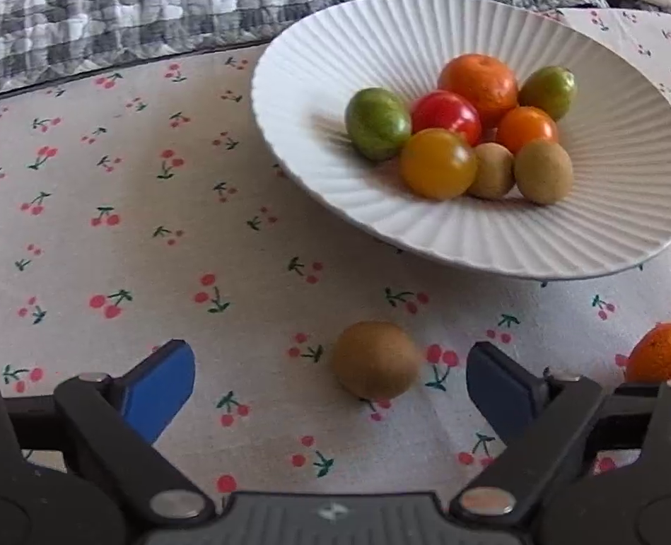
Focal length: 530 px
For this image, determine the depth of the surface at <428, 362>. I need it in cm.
Around 18.9 cm.
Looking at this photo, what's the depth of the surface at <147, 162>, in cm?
24.5 cm or so.
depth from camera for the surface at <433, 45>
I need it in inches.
Roughly 11.1 in.
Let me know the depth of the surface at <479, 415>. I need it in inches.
Approximately 6.9 in.
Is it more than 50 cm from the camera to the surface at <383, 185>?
No
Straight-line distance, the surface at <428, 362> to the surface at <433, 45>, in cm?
approx 19.0 cm
